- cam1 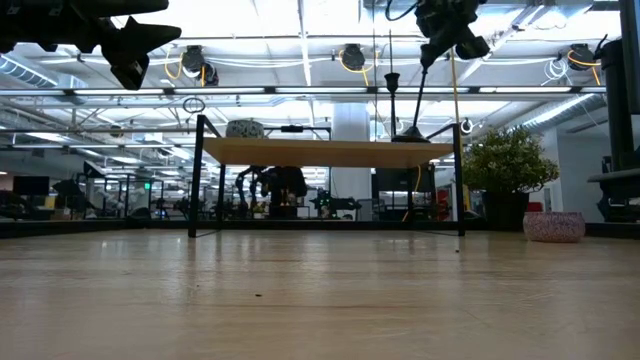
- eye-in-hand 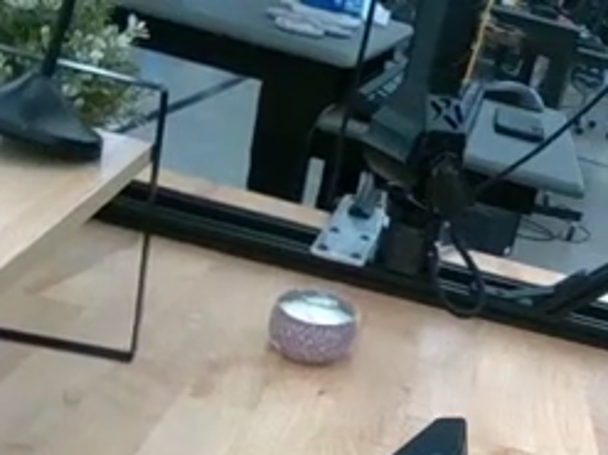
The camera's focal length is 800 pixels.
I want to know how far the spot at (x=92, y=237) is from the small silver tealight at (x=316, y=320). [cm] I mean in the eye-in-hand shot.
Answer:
24.7
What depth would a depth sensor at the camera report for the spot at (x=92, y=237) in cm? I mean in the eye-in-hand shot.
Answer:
73.2
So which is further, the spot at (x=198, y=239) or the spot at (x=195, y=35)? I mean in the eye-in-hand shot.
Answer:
spot at (x=195, y=35)
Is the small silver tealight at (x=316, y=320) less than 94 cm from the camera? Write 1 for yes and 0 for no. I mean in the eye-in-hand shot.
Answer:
1
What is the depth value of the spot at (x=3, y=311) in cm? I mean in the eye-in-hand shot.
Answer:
59.0
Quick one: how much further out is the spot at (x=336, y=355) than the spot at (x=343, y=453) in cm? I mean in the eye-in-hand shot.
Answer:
9.6
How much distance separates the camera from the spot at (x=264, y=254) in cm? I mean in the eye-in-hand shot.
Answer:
74.3
